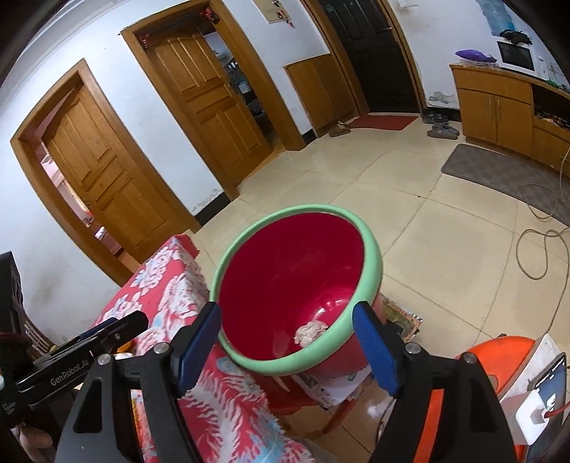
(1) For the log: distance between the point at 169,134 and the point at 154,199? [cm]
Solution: Around 64 cm.
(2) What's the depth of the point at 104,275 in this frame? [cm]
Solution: Depth: 148 cm.
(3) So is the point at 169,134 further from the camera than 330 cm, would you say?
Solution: no
